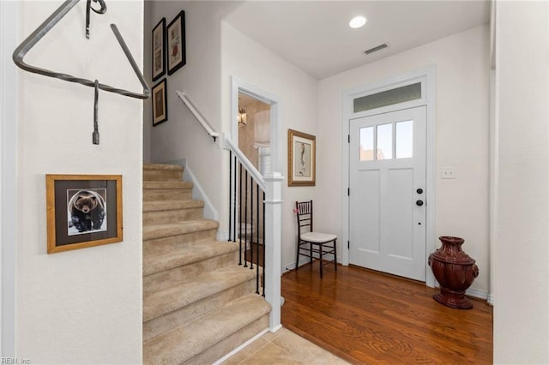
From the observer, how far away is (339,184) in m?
3.54

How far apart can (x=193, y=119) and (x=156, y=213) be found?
3.95 feet

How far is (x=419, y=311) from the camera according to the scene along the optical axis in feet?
7.29

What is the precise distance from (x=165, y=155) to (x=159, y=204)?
1282 millimetres

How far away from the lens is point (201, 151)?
2730mm

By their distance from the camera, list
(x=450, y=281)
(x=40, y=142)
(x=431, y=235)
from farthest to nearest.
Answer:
(x=431, y=235) → (x=450, y=281) → (x=40, y=142)

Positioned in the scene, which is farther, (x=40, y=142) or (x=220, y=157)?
(x=220, y=157)

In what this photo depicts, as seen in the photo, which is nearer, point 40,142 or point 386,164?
point 40,142

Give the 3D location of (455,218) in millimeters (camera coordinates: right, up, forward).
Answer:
(1960, -386, 2645)

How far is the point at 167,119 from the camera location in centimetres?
326

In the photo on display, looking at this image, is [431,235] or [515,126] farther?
[431,235]

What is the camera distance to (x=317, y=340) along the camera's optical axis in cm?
179

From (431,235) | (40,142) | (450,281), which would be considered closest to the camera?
(40,142)

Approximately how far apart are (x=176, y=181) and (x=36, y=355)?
212 cm

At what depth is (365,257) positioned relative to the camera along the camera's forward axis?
330 centimetres

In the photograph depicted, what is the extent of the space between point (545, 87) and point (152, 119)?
158 inches

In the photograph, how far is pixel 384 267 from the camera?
3.14m

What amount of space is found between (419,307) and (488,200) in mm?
1271

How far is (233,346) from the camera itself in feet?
5.49

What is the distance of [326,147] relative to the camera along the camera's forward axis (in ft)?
12.1

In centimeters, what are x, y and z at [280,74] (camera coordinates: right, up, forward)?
(7, 140, 315)

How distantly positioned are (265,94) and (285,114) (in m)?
0.43

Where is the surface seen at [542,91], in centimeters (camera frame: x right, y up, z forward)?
(78, 27, 71)
